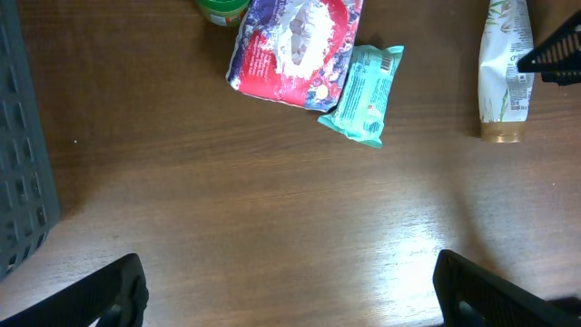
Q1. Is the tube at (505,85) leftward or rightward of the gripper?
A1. I'd say right.

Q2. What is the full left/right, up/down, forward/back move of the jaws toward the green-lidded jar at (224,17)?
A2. Roughly 0.071 m left, 0.075 m up and 0.274 m forward.

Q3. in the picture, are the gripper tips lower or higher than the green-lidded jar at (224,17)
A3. The gripper tips are lower in the picture.

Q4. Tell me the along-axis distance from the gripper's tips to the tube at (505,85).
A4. Around 0.308 m to go.

